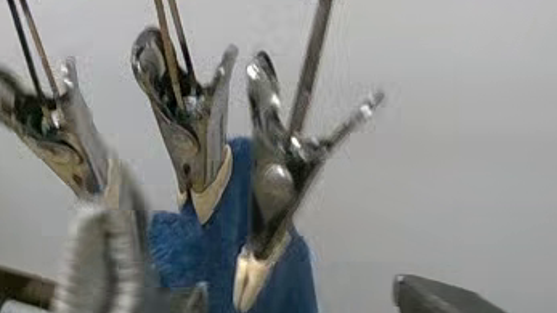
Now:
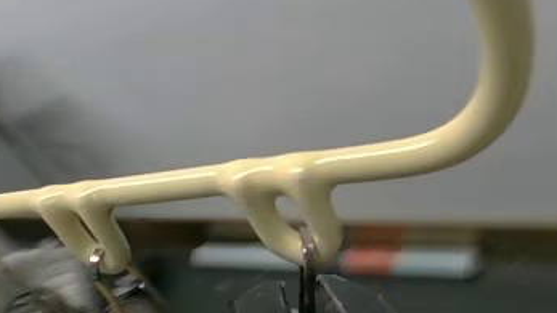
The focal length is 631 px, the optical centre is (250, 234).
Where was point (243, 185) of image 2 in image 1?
moved
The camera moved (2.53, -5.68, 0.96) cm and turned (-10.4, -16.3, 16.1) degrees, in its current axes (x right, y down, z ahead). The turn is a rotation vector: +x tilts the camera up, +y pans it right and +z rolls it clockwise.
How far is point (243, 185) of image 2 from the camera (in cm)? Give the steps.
Match in image 1: it moved, so can't triangulate
Depth by eye ≈ 10.1 cm
